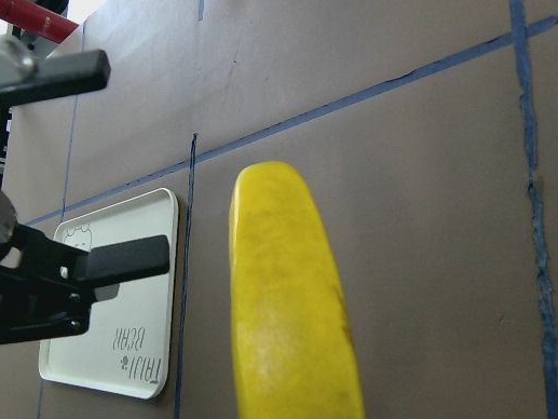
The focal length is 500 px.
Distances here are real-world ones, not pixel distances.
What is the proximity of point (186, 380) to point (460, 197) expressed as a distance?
0.37 m

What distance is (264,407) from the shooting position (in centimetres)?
13.3

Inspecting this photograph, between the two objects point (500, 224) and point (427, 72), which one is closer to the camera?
point (500, 224)

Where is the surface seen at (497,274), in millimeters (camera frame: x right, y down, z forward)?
(152, 46, 351)

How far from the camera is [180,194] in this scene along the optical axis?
2.134 ft

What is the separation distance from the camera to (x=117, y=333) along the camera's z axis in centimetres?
69.5

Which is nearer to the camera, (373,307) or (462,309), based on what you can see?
(462,309)

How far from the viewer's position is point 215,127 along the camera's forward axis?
624mm

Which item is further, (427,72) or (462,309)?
(427,72)

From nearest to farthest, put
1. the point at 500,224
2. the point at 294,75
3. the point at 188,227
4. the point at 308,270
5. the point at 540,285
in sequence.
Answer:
the point at 308,270, the point at 540,285, the point at 500,224, the point at 294,75, the point at 188,227

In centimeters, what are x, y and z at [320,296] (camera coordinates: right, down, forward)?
(1.2, 2.6, 15.0)

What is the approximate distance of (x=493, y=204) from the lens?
1.191 feet

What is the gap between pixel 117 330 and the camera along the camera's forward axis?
27.39 inches

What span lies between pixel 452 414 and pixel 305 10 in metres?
0.42

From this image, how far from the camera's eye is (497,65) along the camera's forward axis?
382mm

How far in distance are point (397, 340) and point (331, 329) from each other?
0.886 ft

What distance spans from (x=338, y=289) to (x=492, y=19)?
1.069 ft

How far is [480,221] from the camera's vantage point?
36.7cm

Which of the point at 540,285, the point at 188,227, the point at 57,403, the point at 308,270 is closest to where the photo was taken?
the point at 308,270

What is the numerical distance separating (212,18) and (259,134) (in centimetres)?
21.9

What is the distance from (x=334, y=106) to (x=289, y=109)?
0.06 meters

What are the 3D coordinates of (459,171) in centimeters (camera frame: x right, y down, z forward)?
(13.7, -2.9, 38.7)

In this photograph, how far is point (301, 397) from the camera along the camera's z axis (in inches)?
5.23
